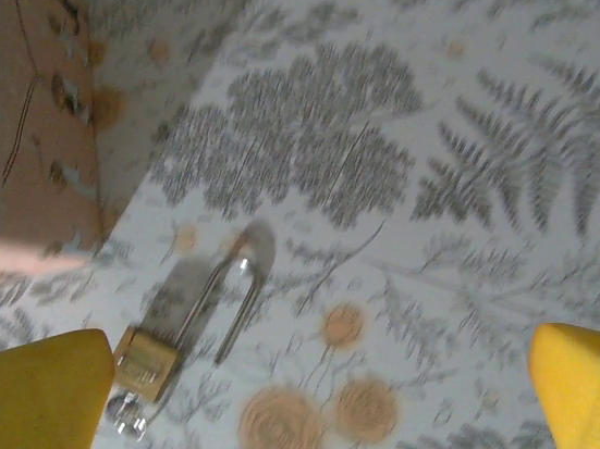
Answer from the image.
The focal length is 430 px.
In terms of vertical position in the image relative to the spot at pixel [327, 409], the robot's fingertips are further up.
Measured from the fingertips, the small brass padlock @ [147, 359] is 14.4 cm away.
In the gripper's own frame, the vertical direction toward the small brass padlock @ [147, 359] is down.
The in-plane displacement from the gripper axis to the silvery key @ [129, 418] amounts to 9.2 cm left and 11.7 cm down.
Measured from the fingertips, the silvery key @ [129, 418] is 16.4 cm away.
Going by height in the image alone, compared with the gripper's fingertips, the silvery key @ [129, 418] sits lower.
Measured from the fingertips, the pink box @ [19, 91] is 18.2 cm away.
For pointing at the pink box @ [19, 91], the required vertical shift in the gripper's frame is up.
